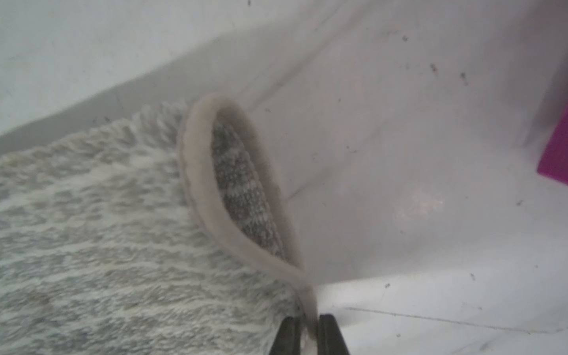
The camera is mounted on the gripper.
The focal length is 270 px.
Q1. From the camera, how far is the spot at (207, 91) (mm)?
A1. about 89 millimetres

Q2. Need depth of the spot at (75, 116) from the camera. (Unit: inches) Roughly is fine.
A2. about 4 inches

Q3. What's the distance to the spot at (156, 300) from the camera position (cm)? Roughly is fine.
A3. about 10 centimetres

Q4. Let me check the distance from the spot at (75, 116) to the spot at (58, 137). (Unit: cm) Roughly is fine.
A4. about 1 centimetre

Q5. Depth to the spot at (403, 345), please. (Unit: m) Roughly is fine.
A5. about 0.11 metres

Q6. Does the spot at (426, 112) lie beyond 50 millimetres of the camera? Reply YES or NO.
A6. YES

